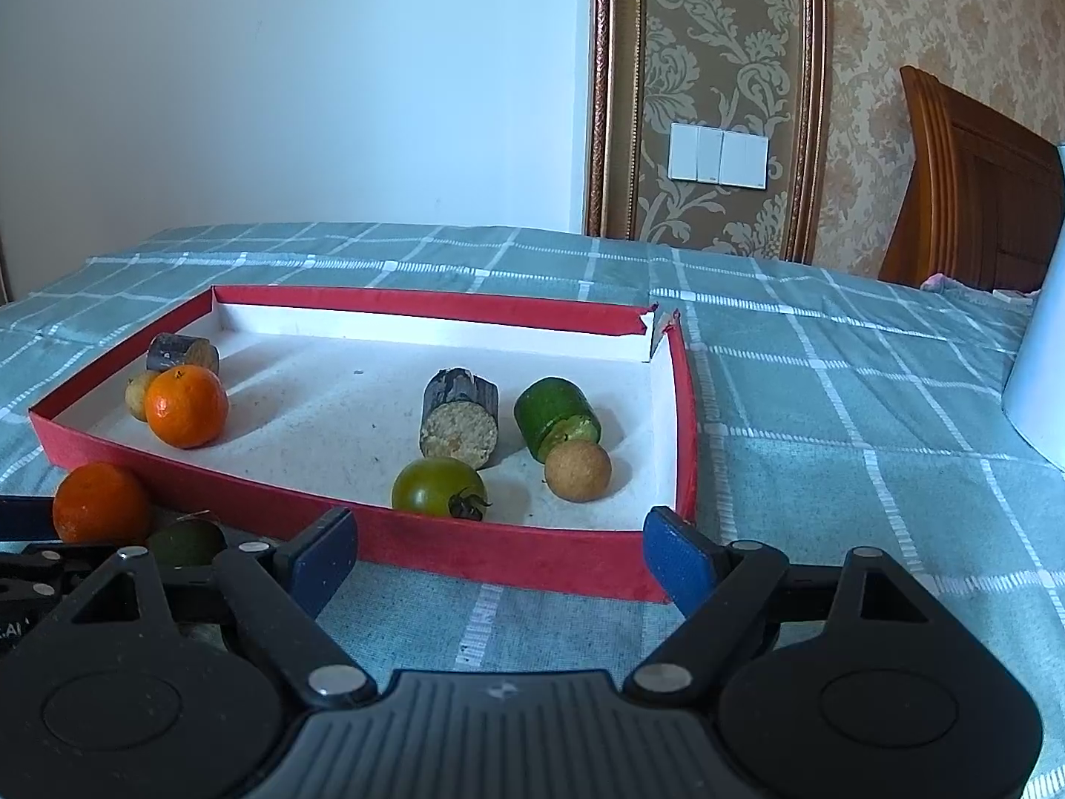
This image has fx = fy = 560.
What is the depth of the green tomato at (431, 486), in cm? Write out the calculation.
True size ≈ 3.3 cm
Edge pixels: (393, 483), (486, 491)
Apparent size = √((486 − 393)² + (491 − 483)²) = 93 px
Distance from the camera = focal length × true size ÷ apparent size = 560 × 3.3 ÷ 93 = 19.9 cm
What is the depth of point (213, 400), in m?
0.241
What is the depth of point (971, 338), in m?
0.406
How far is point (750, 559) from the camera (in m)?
0.084
